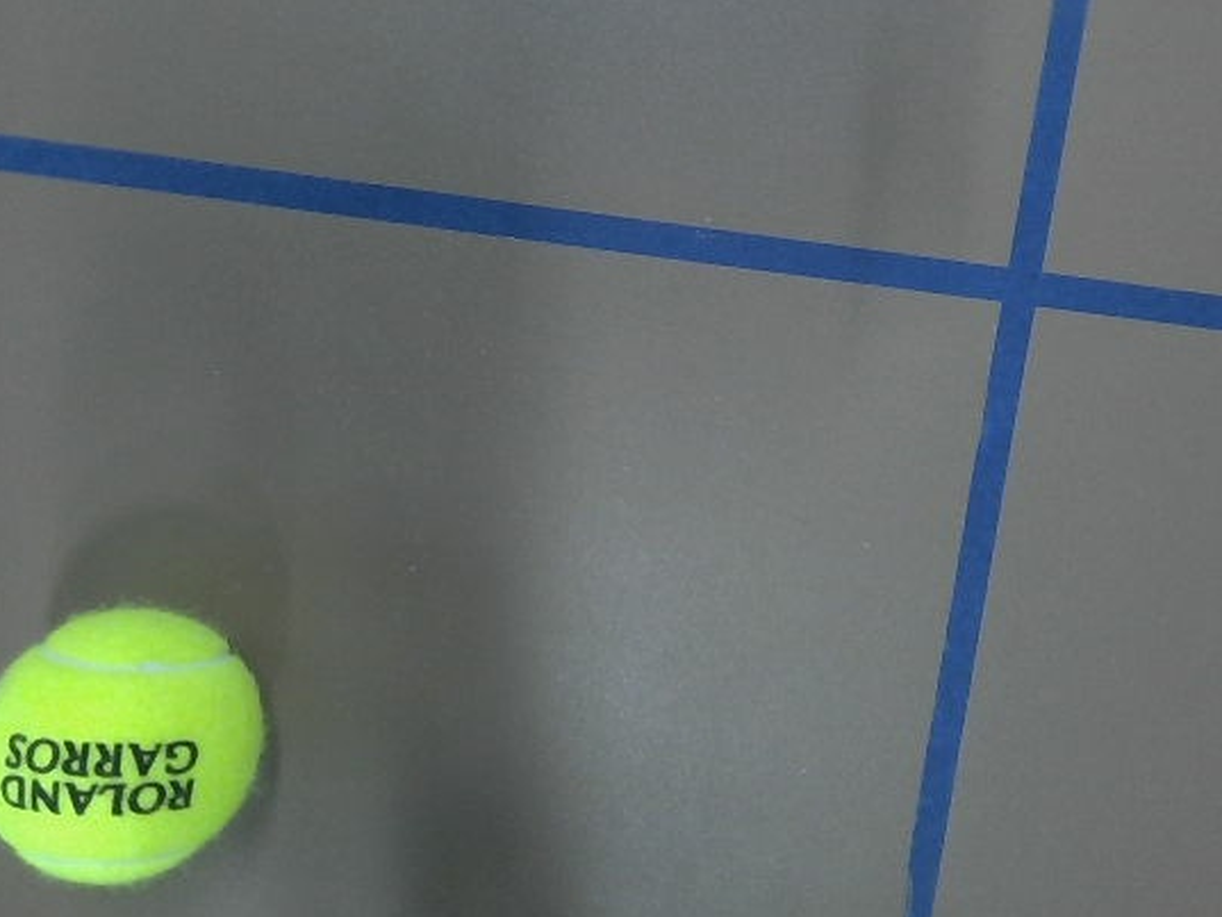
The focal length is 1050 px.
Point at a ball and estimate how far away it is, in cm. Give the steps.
Position in the image: (119, 745)
Edge pixels: (42, 645), (195, 849)
Apparent size = √((195 − 42)² + (849 − 645)²) = 255 px
Physical size ≈ 6.4 cm
Distance = focal length × physical size ÷ apparent size = 1050 × 6.4 ÷ 255 = 26.4 cm
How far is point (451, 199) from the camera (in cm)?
30.0
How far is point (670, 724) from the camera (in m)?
0.318
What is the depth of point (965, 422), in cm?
31.0
